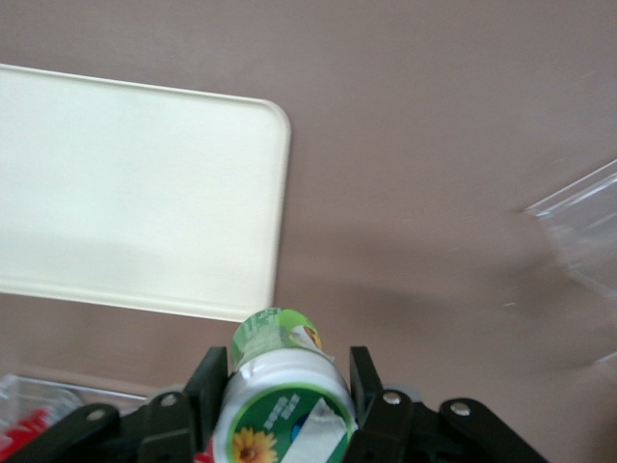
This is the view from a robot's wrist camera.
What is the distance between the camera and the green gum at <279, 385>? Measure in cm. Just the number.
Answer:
12.9
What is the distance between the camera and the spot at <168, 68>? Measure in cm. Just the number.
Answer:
40.8
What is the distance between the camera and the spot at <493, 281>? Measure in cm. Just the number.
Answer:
46.4
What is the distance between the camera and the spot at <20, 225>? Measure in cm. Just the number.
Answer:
44.7
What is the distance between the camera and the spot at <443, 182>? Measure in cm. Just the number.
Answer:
43.6
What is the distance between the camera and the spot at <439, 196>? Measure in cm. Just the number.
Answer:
44.0
